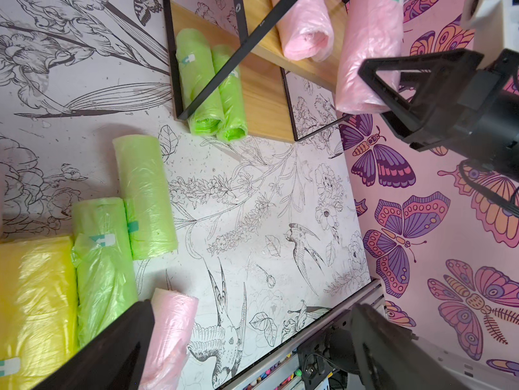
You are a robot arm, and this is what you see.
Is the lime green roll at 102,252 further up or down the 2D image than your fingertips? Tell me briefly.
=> The lime green roll at 102,252 is further up in the 2D image.
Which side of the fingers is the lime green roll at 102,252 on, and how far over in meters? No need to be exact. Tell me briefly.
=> Estimate: 0.14 meters left.
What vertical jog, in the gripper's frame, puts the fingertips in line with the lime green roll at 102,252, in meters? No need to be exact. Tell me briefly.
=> Go 0.05 meters down.
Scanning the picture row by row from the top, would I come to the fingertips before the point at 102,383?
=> Yes.
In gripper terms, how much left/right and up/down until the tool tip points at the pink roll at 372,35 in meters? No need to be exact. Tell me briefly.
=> 0.12 meters right and 0.12 meters up, roughly.
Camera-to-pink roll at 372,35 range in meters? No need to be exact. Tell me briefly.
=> Around 0.22 meters.
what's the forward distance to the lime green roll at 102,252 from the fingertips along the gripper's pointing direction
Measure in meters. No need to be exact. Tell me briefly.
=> 0.10 meters ahead.
